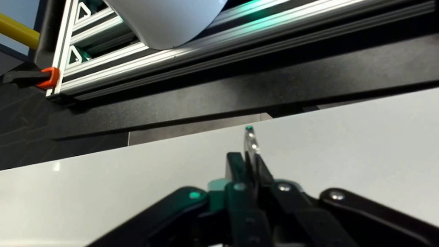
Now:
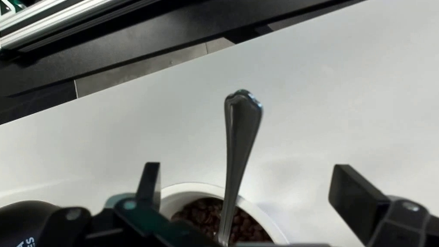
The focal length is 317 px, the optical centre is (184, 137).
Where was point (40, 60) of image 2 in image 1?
[91, 109]
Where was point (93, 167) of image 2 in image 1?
[106, 226]
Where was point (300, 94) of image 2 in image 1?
[365, 184]
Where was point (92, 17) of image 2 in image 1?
[147, 74]
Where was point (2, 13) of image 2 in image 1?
[70, 62]
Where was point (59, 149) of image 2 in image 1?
[79, 199]
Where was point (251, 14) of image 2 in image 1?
[313, 90]
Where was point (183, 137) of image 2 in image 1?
hidden
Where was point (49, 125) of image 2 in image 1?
[77, 171]
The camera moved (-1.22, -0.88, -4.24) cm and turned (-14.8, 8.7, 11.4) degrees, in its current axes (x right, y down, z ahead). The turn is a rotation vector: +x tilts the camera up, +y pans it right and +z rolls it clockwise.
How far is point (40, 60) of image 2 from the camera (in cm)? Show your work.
Same point in image 1: (91, 109)
Lens distortion: small
Without the rotation = (91, 109) rotated by (14.8, -8.7, -11.4) degrees = (16, 45)
Shift in x = 16 - 40 = -24 px
Pixels from centre = 16 - 184 = -168 px
Depth = (focal length * move right - pixels from centre * move ahead) / shift = (317 * (-1.22) - (-168) * (-4.24)) / (-24) = (-386.74 - 712.32) / (-24) = -1099.06 / (-24) = 45.8 cm
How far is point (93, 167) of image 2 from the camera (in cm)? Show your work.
Same point in image 1: (106, 226)
Lens distortion: small
Without the rotation = (106, 226) rotated by (14.8, -8.7, -11.4) degrees = (69, 163)
Shift in x = 69 - 93 = -24 px
Pixels from centre = 69 - 184 = -115 px
Depth = (focal length * move right - pixels from centre * move ahead) / shift = (317 * (-1.22) - (-115) * (-4.24)) / (-24) = (-386.74 - 487.6) / (-24) = -874.34 / (-24) = 36.4 cm
